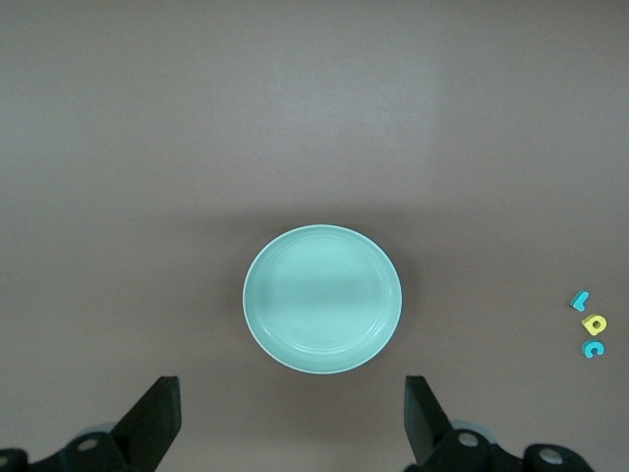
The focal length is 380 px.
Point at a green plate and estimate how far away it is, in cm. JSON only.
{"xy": [321, 294], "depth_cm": 49.3}
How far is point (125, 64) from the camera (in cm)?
44.2
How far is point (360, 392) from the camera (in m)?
0.526
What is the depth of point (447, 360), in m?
0.514
